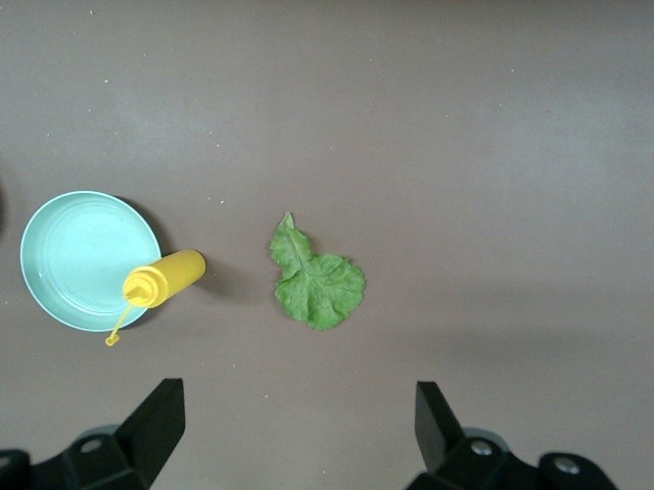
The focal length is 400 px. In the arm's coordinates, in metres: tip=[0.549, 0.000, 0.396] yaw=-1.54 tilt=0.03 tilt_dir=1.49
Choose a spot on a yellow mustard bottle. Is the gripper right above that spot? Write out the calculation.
Yellow mustard bottle: at (153, 283)
Going straight down, the gripper lands at: (327, 258)
Offset right in the image ≈ -0.181 m
Offset up in the image ≈ -0.004 m
Image right, in the arm's axes = (cos(yaw), sin(yaw)) = (cos(-1.54), sin(-1.54)) = (0.031, -1.000)
Image up, in the arm's axes = (-sin(yaw), cos(yaw)) = (1.000, 0.031)
Move = offset right × image right + offset up × image up = -0.181 × (0.031, -1.000) + (-0.004) × (1.000, 0.031) = (-0.010, 0.181) m
Goal = tip + move = (0.549, 0.000) + (-0.010, 0.181) = (0.539, 0.181) m
Length of the move = √((-0.010)² + 0.181²) = 0.181 m
Lined up (within 0.02 m)? 0.181 ≥ 0.02, so no
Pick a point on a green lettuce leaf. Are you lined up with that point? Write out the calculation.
Green lettuce leaf: at (321, 288)
Going straight down, the gripper lands at: (327, 258)
Offset right in the image ≈ -0.009 m
Offset up in the image ≈ -0.043 m
Image right, in the arm's axes = (cos(yaw), sin(yaw)) = (cos(-1.54), sin(-1.54)) = (0.031, -1.000)
Image up, in the arm's axes = (-sin(yaw), cos(yaw)) = (1.000, 0.031)
Move = offset right × image right + offset up × image up = -0.009 × (0.031, -1.000) + (-0.043) × (1.000, 0.031) = (-0.043, 0.008) m
Goal = tip + move = (0.549, 0.000) + (-0.043, 0.008) = (0.506, 0.008) m
Length of the move = √((-0.043)² + 0.008²) = 0.044 m
Lined up (within 0.02 m)? 0.044 ≥ 0.02, so no
